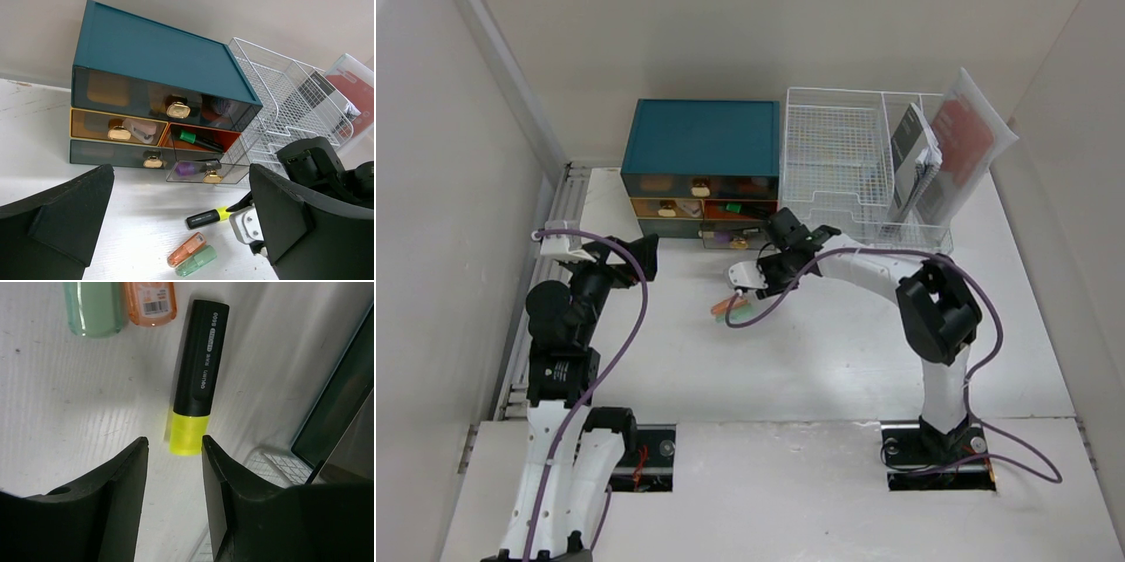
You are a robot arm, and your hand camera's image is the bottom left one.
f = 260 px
Q1. Right or left: which way to slide the gripper toward the highlighter seen at (198, 361)?
(A) left (B) right
A1. B

Q2. Right or left: which way to slide the gripper toward the orange tube seen at (146, 288)?
(A) right (B) left
A2. B

Q3. How far should I advance the hand so its fingertips are level with the orange tube seen at (146, 288)?
(A) 5 cm (B) 7 cm
A3. A

Q4. What forward distance along the gripper's pointing direction separates the fingertips from the highlighter seen at (198, 361)?
(A) 4 cm (B) 8 cm
A4. A

